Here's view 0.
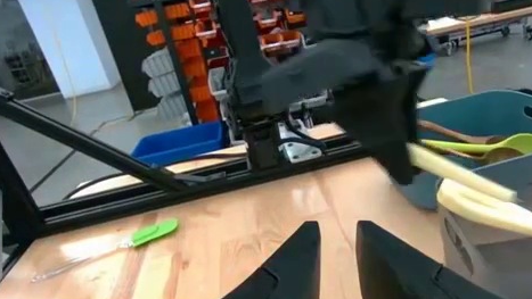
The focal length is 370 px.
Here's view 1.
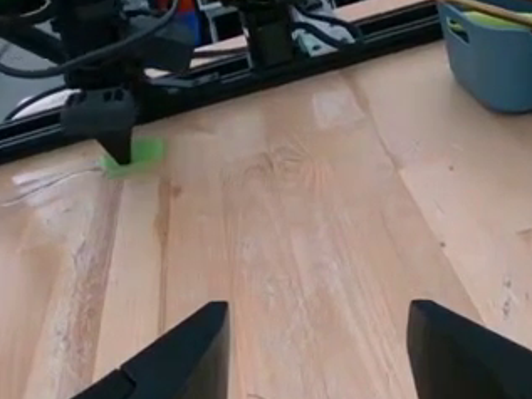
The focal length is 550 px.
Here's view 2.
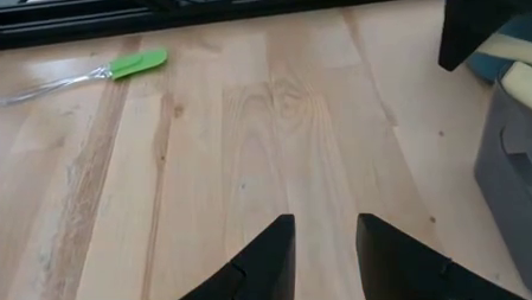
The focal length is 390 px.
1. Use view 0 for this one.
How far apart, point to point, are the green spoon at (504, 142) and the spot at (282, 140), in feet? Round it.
It's about 1 ft.
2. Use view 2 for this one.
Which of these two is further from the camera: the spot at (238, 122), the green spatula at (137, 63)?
It would be the green spatula at (137, 63).
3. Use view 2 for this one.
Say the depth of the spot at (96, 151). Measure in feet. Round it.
It's about 1 ft away.
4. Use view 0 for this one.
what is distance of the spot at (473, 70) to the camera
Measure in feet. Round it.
Estimated at 12 ft.
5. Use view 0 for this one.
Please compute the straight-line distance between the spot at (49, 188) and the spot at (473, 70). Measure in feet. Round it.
Close to 13 ft.
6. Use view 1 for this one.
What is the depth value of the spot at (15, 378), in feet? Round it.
Somewhere near 1 ft.
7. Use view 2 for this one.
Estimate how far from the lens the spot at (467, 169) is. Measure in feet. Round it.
1 ft or so.
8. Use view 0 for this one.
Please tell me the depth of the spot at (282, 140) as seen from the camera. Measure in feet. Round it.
It's 2 ft away.
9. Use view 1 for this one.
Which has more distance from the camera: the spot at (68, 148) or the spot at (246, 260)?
The spot at (68, 148) is the more distant one.
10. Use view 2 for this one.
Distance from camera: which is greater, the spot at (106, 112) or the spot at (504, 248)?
I think the spot at (106, 112).
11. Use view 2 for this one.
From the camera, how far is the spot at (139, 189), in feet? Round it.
It's roughly 1 ft from the lens.
